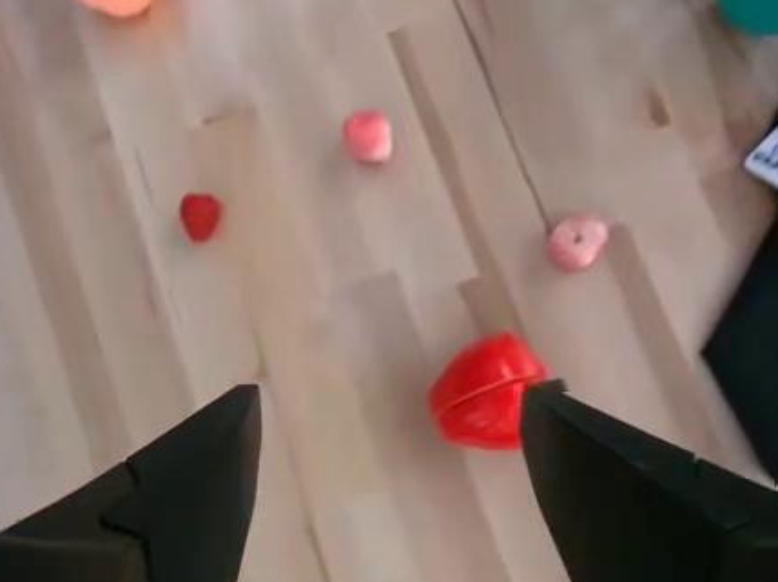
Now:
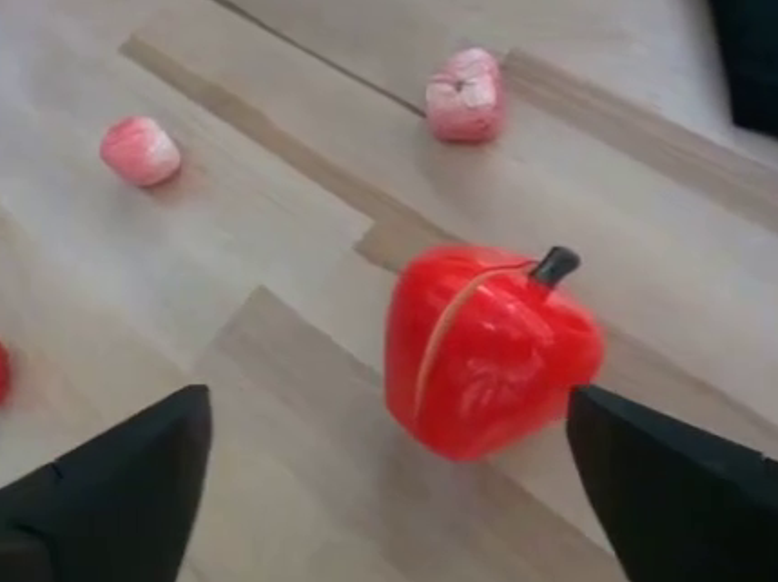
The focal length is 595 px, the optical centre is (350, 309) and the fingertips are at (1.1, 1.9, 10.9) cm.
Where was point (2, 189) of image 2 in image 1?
[260, 89]
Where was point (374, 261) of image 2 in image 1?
[465, 300]
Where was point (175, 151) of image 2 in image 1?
[389, 150]
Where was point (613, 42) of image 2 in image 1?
[678, 258]
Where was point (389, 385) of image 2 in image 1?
[436, 388]
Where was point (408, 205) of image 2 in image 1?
[504, 279]
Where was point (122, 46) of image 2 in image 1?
[391, 32]
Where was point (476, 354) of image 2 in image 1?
[491, 406]
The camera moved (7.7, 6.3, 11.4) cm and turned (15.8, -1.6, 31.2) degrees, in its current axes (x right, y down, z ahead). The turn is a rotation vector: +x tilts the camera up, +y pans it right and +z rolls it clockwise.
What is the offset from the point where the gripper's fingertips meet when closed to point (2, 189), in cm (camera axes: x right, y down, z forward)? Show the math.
Match in image 1: (260, 89)
Lens distortion: small
With the camera's turn undone = (260, 89) rotated by (-15.8, 1.6, -31.2) degrees = (227, 324)
Parallax in x = 227 - 2 = 225 px
Pixels from centre = 227 - 350 = -123 px
Depth = (focal length * move right - pixels from centre * move ahead) / parallax = (595 * 7.7 - (-123) * 11.4) / 225 = (4581.5 - (-1402.2)) / 225 = 5983.7 / 225 = 26.6 cm
Right of the camera = (x - centre x) * depth / focal length = (2 - 350) * 26.6 / 595 = -15.6 cm
Down from the camera = (y - centre y) * depth / focal length = (189 - 309) * 26.6 / 595 = -5.4 cm
From the fingertips = (right, down, depth) - fingertips = (-15.6, -5.4, 26.6) - (1.1, 1.9, 10.9) = (-16.7, -7.3, 15.7) cm
Is that point where the fingertips would close? no
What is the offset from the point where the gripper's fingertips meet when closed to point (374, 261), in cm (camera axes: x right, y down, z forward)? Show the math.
Match in image 1: (465, 300)
Lens distortion: small
With the camera's turn undone = (465, 300) rotated by (-15.8, 1.6, -31.2) degrees = (507, 394)
Parallax in x = 507 - 374 = 133 px
Pixels from centre = 507 - 350 = 157 px
Depth = (focal length * move right - pixels from centre * move ahead) / parallax = (595 * 7.7 - 157 * 11.4) / 133 = (4581.5 - 1789.8) / 133 = 2791.7 / 133 = 21.0 cm
Right of the camera = (x - centre x) * depth / focal length = (374 - 350) * 21.0 / 595 = 0.8 cm
Down from the camera = (y - centre y) * depth / focal length = (261 - 309) * 21.0 / 595 = -1.7 cm
From the fingertips = (right, down, depth) - fingertips = (0.8, -1.7, 21.0) - (1.1, 1.9, 10.9) = (-0.3, -3.6, 10.1) cm
Is that point where the fingertips would close? no
